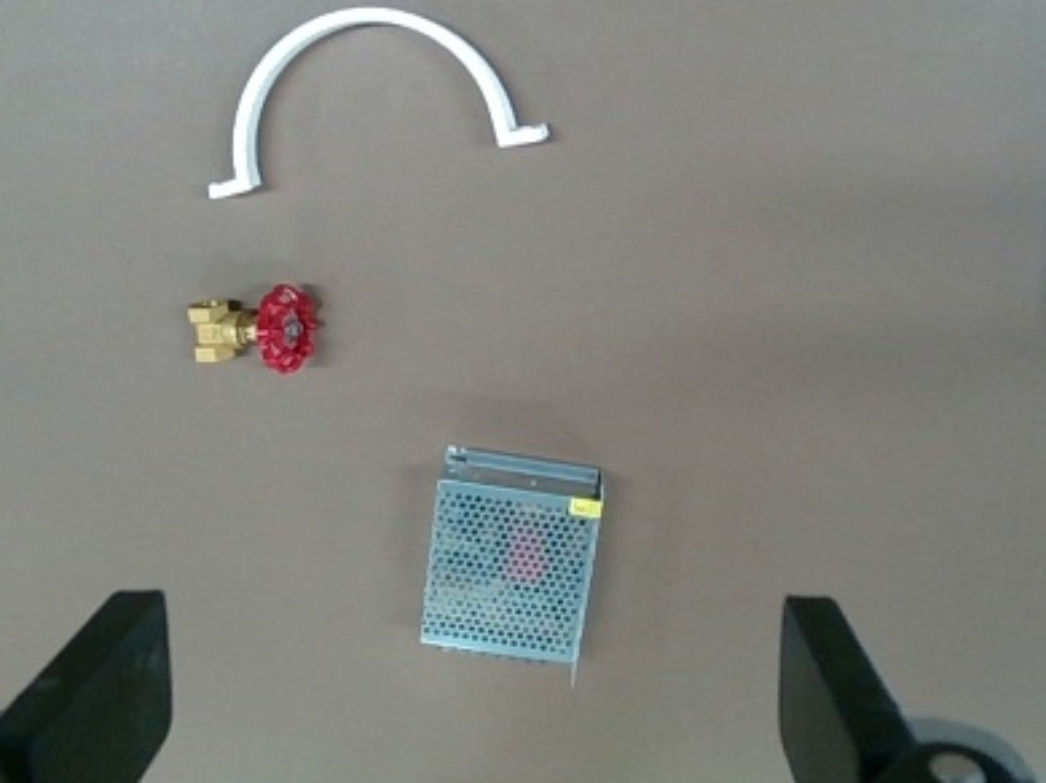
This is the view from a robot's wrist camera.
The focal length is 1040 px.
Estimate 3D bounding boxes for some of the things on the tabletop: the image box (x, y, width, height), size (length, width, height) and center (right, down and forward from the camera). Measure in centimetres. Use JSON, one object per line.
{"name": "white curved handle", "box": [209, 8, 341, 190], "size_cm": [19.4, 9.4, 2.6], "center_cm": [-8.9, -17.2, 58.5]}
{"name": "brass valve red handle", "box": [188, 284, 131, 89], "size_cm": [7.2, 4.6, 4.2], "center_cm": [-16.2, -4.1, 62.4]}
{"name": "metal power supply", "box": [421, 445, 182, 223], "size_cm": [12.3, 9.9, 3.3], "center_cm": [-0.6, 10.0, 66.4]}

